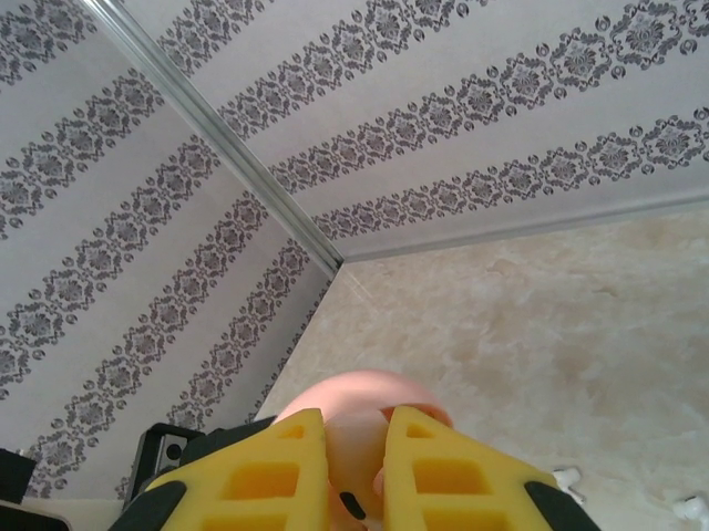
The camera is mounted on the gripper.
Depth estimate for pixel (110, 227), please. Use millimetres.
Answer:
663 millimetres
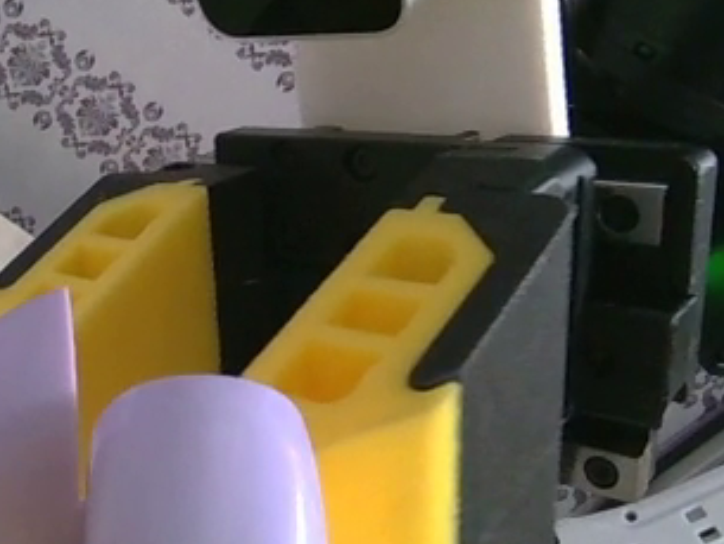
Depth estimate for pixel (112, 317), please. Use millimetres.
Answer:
139 millimetres
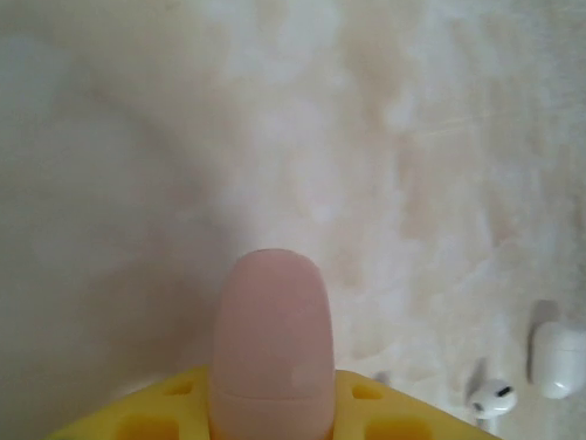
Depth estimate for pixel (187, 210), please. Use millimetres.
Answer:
107 millimetres
